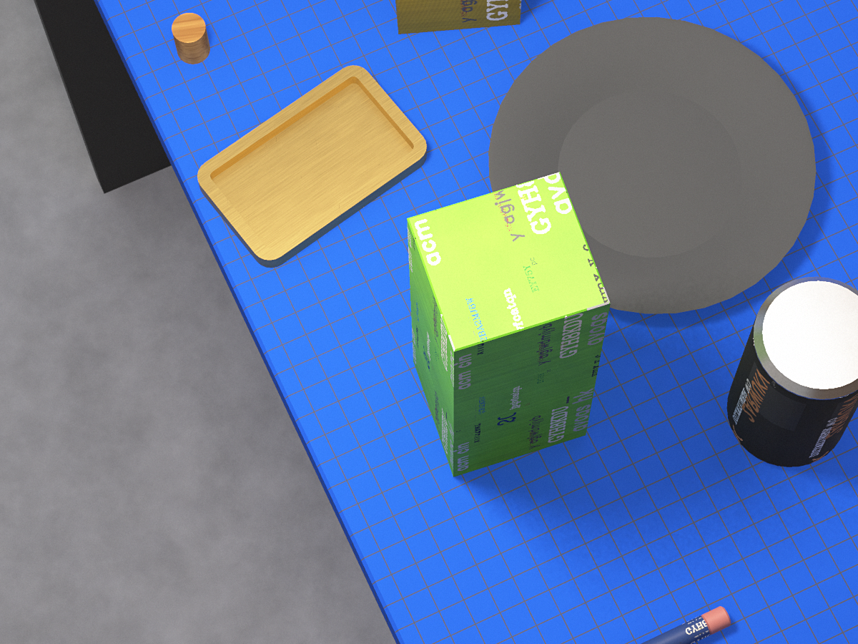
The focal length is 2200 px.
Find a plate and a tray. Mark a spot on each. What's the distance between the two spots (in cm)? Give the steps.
Plate: at (663, 157), depth ≈ 127.1 cm
Tray: at (312, 166), depth ≈ 127.2 cm
Difference across the image ≈ 20.3 cm
Depth difference = 127.2 - 127.1 = 0.1 cm
Distance = √(difference across the image² + depth difference²) = √(20.3² + 0.1²) = 20.3 cm
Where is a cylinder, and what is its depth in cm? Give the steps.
Location: (191, 38)
Edge pixels: (185, 14), (197, 63)
Size in pixels = √((197 - 185)² + (63 - 14)²) = 50 px
True size ≈ 3.1 cm
Depth = focal length · true size / size in pixels = 2200 · 3.1 / 50 = 136.4 cm
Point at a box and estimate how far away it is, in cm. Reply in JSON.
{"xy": [505, 322], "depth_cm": 102.5}
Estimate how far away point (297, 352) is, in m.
1.23
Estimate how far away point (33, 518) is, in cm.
213.3
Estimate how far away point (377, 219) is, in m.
1.26
